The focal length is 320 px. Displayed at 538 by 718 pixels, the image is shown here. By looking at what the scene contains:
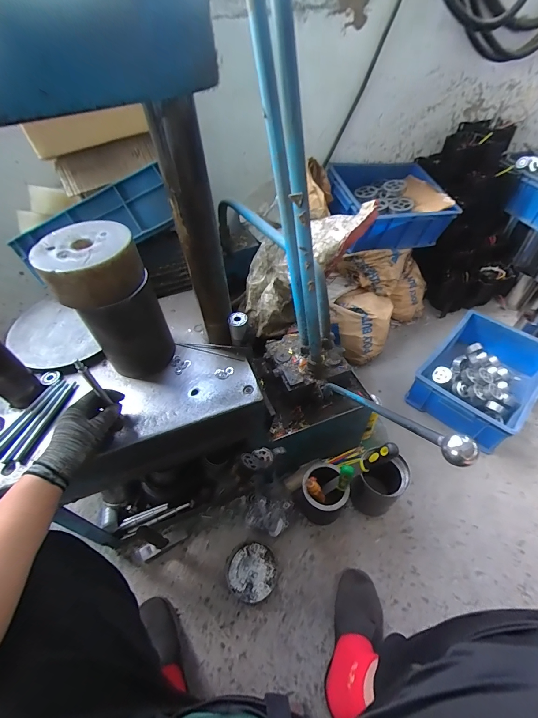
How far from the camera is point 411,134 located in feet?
3.773

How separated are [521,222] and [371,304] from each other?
0.657 meters

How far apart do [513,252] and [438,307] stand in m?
0.354

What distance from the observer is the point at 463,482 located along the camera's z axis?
0.869m

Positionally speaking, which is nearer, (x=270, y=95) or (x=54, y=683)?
(x=54, y=683)

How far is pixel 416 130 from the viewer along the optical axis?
1.146 meters

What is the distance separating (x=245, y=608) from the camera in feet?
2.443

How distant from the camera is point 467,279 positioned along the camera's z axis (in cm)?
124.8

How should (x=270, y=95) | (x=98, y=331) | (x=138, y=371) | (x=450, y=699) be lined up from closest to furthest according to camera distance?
(x=450, y=699) → (x=270, y=95) → (x=98, y=331) → (x=138, y=371)

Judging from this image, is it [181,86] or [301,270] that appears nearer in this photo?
[181,86]

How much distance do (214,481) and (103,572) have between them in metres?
0.378

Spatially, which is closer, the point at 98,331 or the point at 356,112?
the point at 98,331

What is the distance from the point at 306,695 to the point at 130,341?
2.578 ft

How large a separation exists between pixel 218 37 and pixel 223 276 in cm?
64.9

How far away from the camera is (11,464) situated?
537 mm

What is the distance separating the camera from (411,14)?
89.3cm

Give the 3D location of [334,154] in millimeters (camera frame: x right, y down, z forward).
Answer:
(221, -686, 1078)

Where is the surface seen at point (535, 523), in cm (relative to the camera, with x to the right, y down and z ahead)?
(69.9, 43.2, 84.3)

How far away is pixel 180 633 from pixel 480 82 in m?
1.873

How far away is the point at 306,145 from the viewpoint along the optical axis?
1.001 m

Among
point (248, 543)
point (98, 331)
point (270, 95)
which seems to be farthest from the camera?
point (248, 543)

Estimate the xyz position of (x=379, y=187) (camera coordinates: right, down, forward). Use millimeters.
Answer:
(375, -581, 1090)

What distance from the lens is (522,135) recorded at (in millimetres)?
1302
